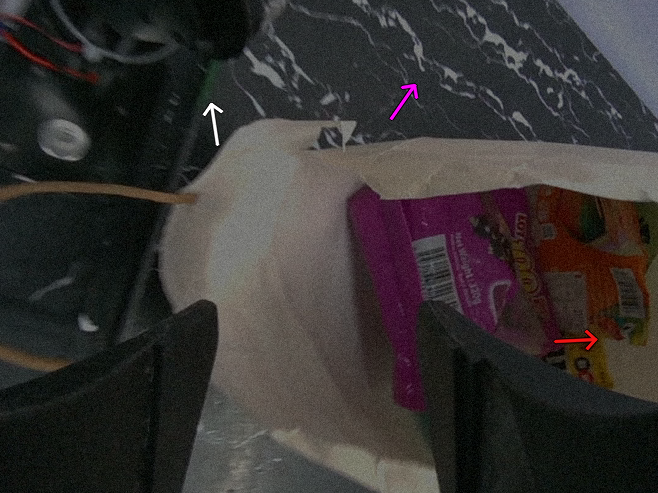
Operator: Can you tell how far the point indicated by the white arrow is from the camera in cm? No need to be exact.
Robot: 29 centimetres
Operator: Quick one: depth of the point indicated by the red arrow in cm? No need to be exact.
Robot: 34 centimetres
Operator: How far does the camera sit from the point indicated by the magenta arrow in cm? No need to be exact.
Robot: 38 centimetres
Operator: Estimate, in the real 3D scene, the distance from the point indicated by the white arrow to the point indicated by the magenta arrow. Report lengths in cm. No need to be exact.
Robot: 17 centimetres
